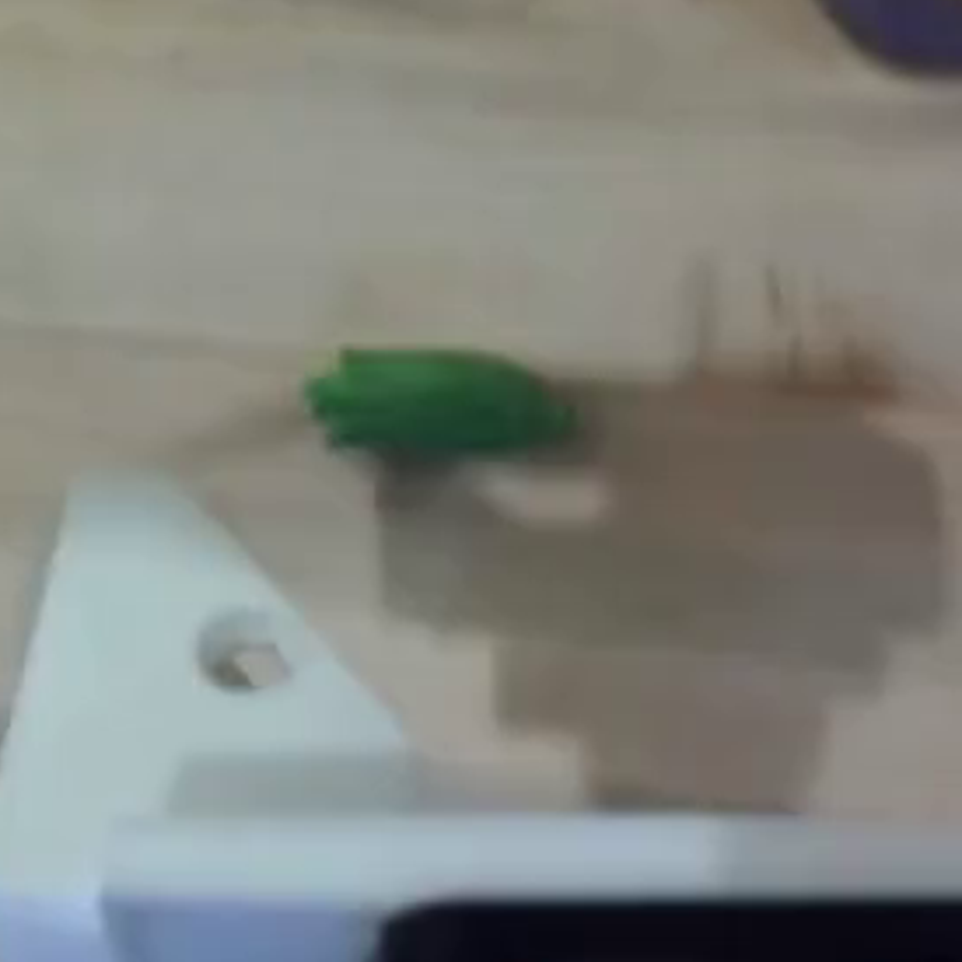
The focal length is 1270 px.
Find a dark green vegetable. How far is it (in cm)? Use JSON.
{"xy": [425, 400], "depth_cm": 45.4}
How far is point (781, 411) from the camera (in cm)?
46.1
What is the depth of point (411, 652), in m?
0.46
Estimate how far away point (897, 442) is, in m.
0.46
